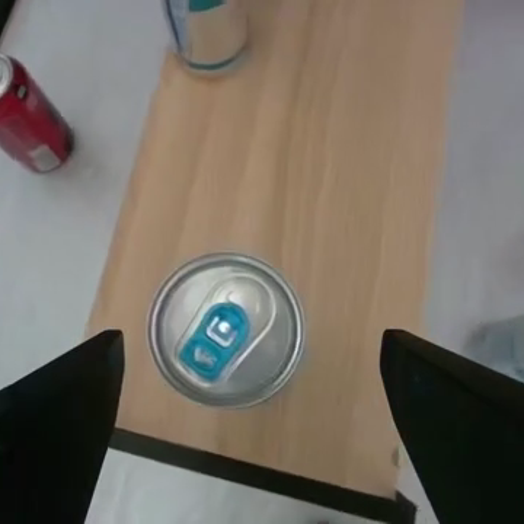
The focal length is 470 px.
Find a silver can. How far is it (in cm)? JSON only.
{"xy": [224, 313], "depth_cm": 15.3}
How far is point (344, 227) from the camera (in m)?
0.288
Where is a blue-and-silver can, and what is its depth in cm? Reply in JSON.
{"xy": [208, 24], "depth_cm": 28.3}
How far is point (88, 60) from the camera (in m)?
0.515
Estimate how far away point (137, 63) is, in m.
0.506
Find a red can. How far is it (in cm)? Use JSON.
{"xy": [2, 101], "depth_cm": 37.5}
